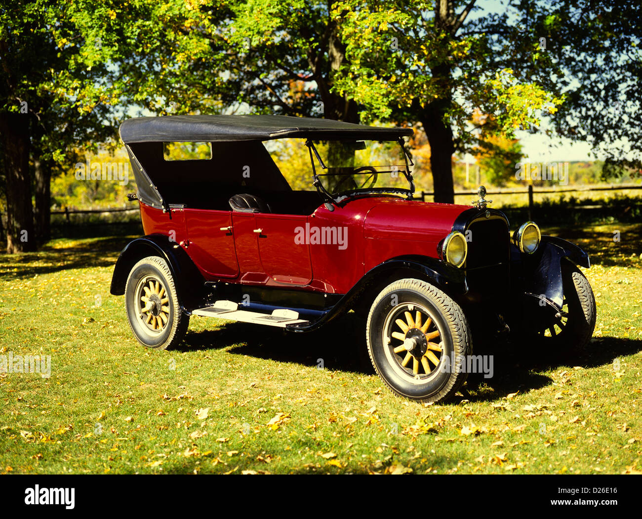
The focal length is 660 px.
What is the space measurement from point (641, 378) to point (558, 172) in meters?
16.5

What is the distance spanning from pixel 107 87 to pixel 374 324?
42.3 ft

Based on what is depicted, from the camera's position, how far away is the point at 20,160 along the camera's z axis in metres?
19.4

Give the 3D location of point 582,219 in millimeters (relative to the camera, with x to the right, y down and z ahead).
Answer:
(8913, -1372, 22359)

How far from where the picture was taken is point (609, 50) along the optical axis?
53.8 ft

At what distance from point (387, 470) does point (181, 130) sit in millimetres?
4393

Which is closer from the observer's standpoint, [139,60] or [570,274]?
[570,274]

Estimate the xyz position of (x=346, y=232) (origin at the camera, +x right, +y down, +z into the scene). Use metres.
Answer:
(0.24, -0.25, 6.01)

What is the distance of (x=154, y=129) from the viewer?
289 inches

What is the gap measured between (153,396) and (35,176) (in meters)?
22.8

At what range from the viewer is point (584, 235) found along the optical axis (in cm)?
1861

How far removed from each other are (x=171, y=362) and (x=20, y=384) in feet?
4.68

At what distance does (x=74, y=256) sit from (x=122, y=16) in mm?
6720

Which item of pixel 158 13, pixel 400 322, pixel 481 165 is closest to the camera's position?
pixel 400 322

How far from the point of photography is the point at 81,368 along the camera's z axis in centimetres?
663

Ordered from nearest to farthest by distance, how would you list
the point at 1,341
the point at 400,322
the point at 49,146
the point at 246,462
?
the point at 246,462 → the point at 400,322 → the point at 1,341 → the point at 49,146

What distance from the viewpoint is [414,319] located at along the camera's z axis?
5.54 metres

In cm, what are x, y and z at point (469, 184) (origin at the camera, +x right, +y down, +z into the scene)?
(1732, -870, 7631)

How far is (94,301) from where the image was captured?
413 inches

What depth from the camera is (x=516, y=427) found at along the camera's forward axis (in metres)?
4.69

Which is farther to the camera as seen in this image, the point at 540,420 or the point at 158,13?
the point at 158,13

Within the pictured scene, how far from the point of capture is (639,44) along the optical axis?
16.1 m
